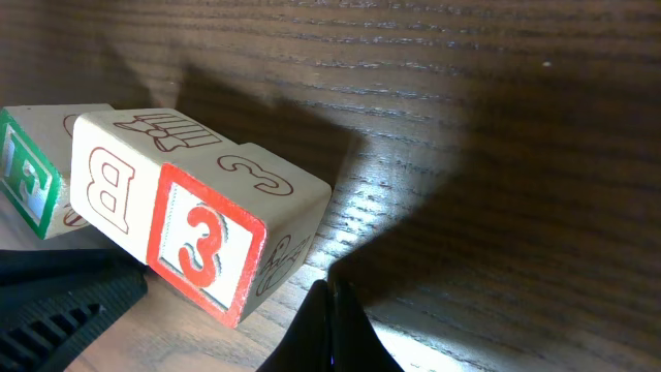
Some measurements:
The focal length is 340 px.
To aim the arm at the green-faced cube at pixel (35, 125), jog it 87 millimetres left and 46 millimetres up.
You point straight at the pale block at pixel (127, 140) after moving 46 millimetres left and 48 millimetres up.
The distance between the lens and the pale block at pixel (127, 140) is 77 millimetres.
